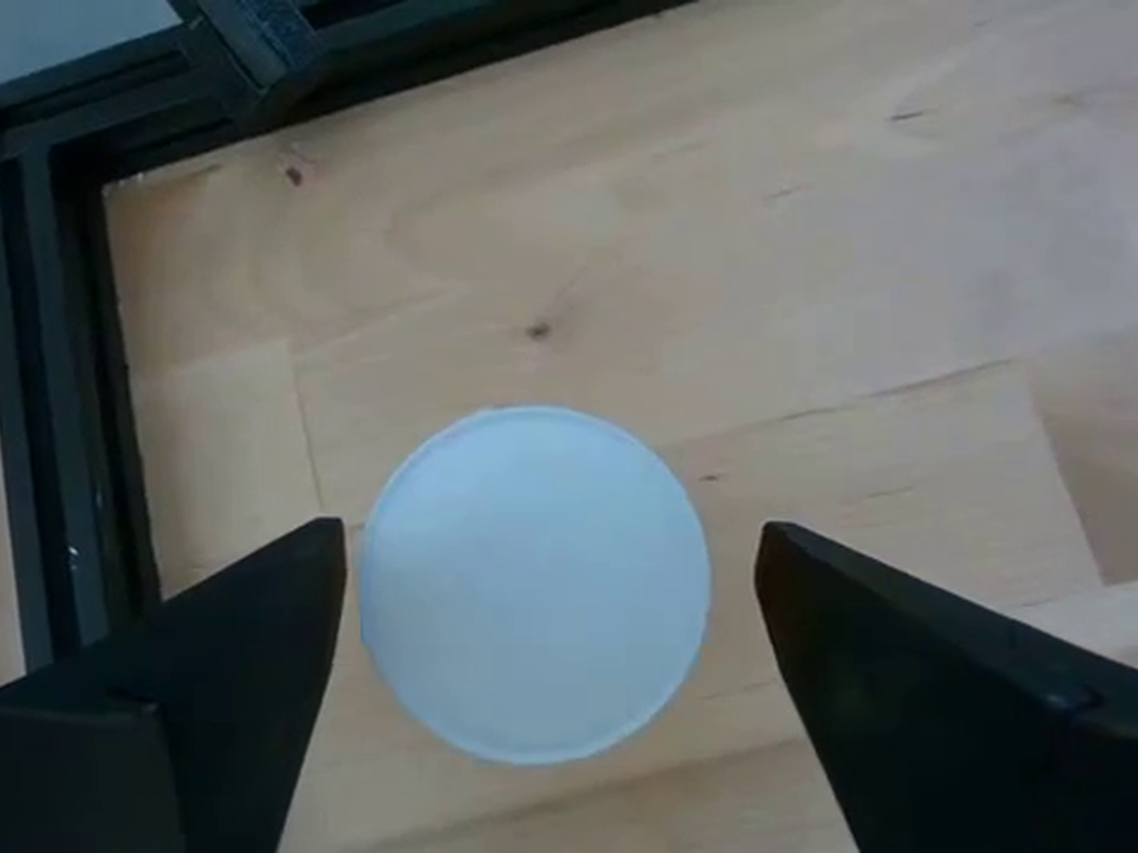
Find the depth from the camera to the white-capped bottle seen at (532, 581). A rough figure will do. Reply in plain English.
The white-capped bottle seen at (532, 581) appears at a camera distance of 10 cm.
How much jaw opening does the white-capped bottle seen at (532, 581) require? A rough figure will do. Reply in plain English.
The span of the white-capped bottle seen at (532, 581) from edge to edge is 4 cm.
